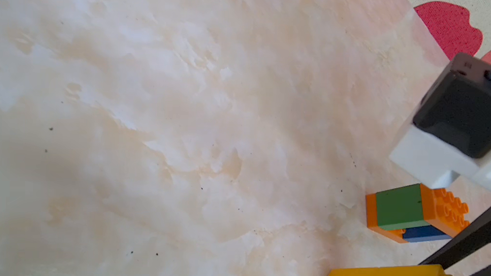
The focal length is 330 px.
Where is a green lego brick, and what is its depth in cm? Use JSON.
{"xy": [400, 213], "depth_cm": 28.6}
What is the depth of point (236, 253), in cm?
20.6
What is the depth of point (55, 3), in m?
0.17
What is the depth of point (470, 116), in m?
0.12
